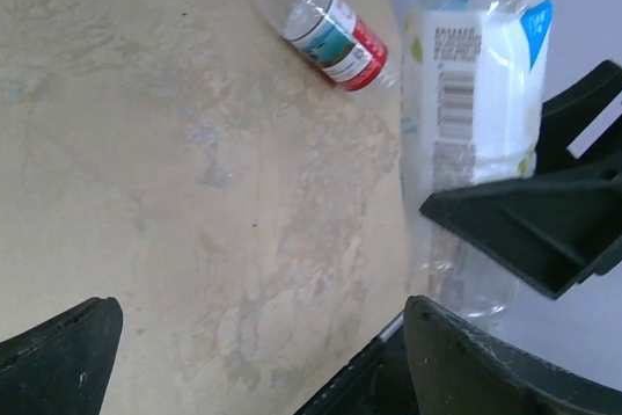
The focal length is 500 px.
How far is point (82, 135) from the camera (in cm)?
36.7
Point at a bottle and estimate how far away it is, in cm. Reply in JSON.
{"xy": [477, 24], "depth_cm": 21.0}
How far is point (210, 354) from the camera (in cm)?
43.2
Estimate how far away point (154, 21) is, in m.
0.411
